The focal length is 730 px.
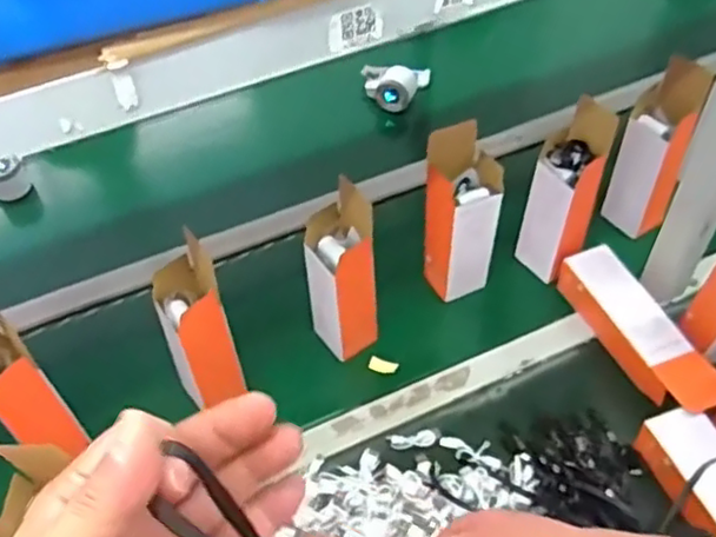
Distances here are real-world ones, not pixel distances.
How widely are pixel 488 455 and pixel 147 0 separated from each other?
1.997 ft

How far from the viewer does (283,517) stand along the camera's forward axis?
0.32 m

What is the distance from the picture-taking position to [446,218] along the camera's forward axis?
34.03 inches

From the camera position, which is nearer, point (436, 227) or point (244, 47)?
point (244, 47)

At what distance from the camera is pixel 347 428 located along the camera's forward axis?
853 millimetres

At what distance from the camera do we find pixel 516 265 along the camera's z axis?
100.6cm

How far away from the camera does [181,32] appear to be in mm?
428

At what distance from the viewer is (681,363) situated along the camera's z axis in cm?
81.6

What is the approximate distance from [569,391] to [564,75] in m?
0.73

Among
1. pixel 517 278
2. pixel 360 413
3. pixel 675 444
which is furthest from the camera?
pixel 517 278

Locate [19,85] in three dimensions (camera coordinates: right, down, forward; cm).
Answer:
(-19.3, -10.4, 41.1)

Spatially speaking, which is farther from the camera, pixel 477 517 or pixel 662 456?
pixel 662 456

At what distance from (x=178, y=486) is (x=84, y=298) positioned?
2.520ft

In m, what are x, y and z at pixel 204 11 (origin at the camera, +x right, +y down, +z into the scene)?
(-0.089, -0.149, 0.420)

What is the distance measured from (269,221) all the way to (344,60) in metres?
0.34

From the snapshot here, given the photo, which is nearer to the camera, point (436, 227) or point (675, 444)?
point (675, 444)

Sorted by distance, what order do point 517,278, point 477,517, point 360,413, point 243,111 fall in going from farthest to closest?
point 243,111, point 517,278, point 360,413, point 477,517

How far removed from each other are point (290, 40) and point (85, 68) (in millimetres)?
129

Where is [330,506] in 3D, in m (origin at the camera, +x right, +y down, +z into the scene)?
(-0.029, 0.248, 0.757)

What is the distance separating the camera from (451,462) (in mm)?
809

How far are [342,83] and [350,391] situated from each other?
1.871ft

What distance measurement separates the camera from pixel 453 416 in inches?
33.50

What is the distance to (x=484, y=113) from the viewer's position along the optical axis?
136.9cm
